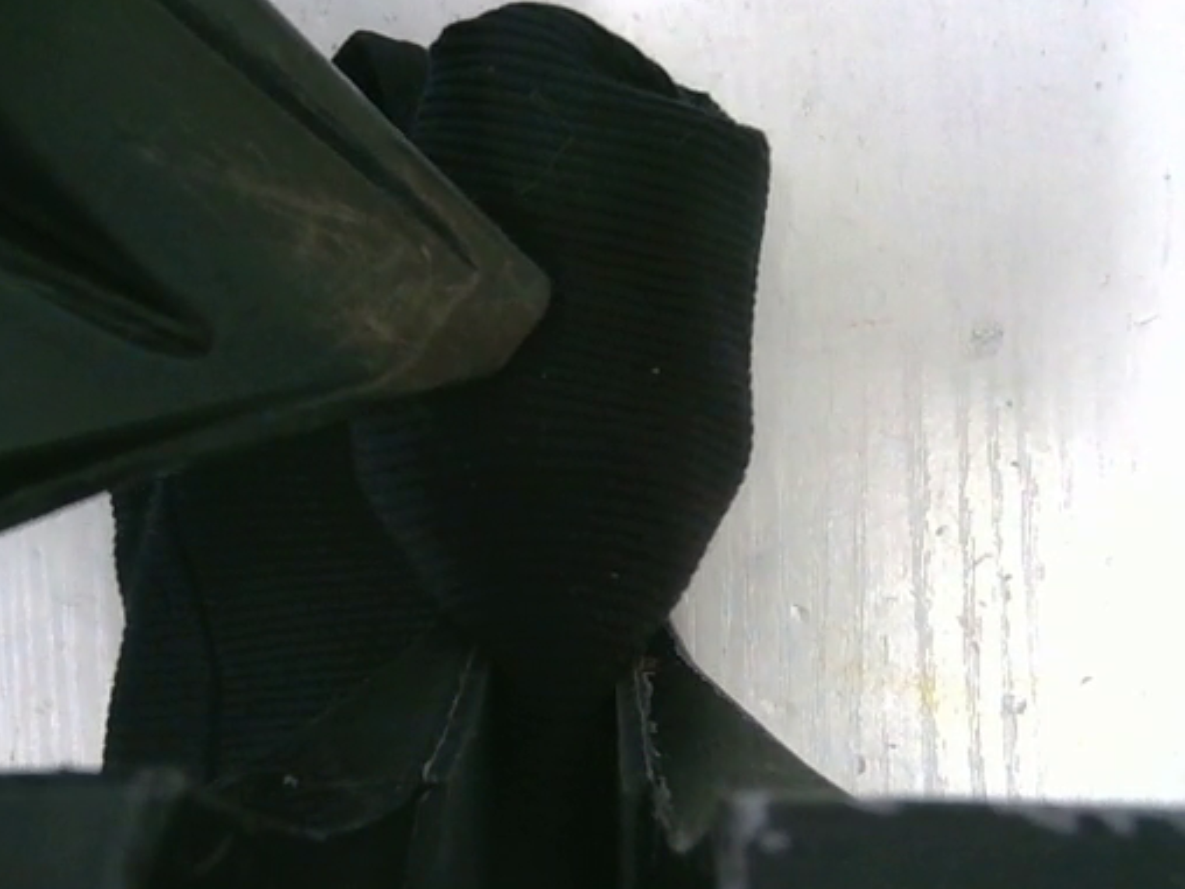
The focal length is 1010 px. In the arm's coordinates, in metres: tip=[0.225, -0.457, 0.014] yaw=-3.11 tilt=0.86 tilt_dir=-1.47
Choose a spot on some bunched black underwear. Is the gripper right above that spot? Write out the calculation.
Bunched black underwear: pixel (602, 332)
Where the gripper would land: (572, 597)
Gap right in the image ≈ 0.009 m
Gap up in the image ≈ 0.034 m
Image right, in the arm's axes = (cos(yaw), sin(yaw)) = (cos(-3.11), sin(-3.11)) = (-1.000, -0.032)
Image up, in the arm's axes = (-sin(yaw), cos(yaw)) = (0.032, -1.000)
Move = gap right * image right + gap up * image up = 0.009 * (-1.000, -0.032) + 0.034 * (0.032, -1.000) = (-0.008, -0.034) m
New position = tip + move = (0.225, -0.457) + (-0.008, -0.034) = (0.217, -0.491) m
Distance to move = sqrt((-0.008)^2 + (-0.034)^2) = 0.035 m
Lined up (within 0.02 m)? 0.035 >= 0.02, so no
